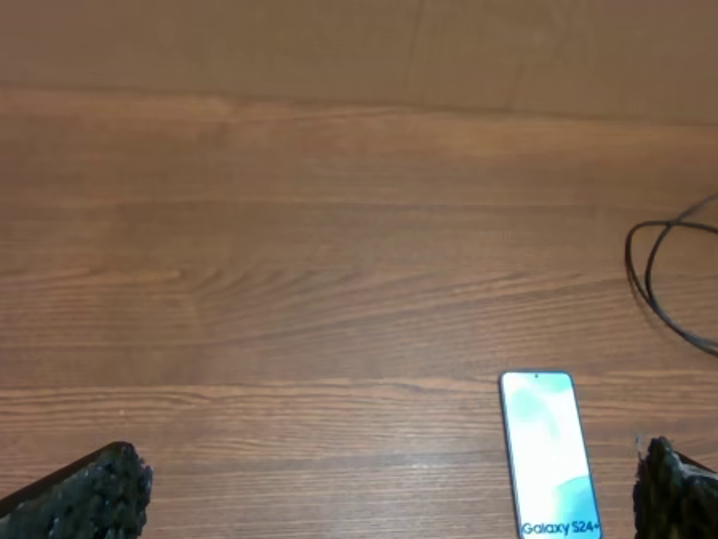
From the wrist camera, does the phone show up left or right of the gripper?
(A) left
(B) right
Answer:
(B) right
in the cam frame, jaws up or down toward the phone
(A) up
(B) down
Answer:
(B) down
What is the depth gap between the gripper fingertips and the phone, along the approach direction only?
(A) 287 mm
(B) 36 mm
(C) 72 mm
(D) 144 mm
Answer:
(A) 287 mm
